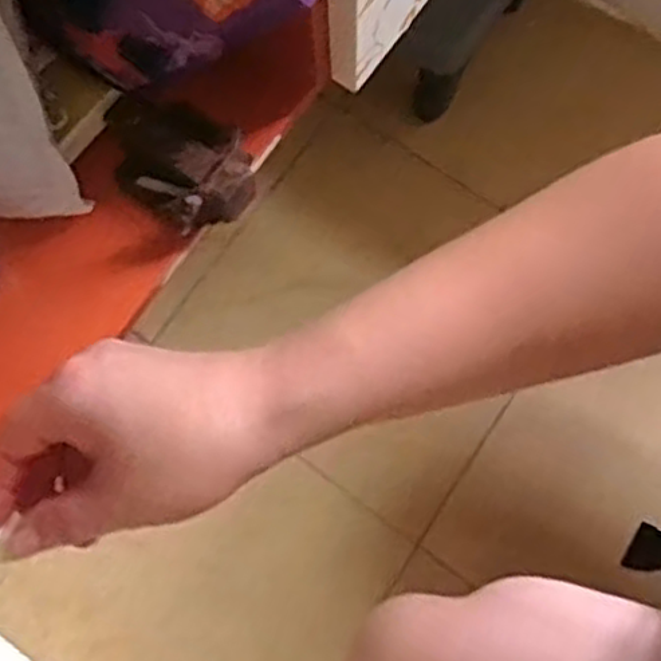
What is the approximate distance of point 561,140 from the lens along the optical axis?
85.6 cm

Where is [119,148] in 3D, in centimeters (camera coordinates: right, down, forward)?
(-9.9, -8.6, 40.2)

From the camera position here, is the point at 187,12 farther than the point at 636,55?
No

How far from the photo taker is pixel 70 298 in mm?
396

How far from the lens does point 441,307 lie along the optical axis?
31.1cm

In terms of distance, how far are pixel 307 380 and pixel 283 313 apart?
0.513m

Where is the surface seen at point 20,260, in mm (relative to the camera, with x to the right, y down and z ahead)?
(-140, -32, 393)

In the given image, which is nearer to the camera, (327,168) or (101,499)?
(101,499)

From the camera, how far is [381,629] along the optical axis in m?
0.498

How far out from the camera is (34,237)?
15.56 inches

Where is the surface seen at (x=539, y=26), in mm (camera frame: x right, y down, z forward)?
(210, -304, 831)

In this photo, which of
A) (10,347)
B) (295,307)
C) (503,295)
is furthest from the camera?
(295,307)

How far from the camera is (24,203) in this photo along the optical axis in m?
0.383

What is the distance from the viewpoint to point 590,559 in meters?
0.776

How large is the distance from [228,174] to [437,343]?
0.432 ft

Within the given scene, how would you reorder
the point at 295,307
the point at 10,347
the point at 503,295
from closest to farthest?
the point at 503,295 < the point at 10,347 < the point at 295,307

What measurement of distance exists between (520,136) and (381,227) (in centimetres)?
16.9

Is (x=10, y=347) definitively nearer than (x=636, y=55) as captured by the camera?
Yes

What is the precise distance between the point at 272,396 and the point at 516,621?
245mm

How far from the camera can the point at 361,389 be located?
1.032 ft

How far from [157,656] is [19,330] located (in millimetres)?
503

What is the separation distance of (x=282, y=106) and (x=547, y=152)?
51.2 cm

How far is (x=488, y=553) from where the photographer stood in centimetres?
78.2
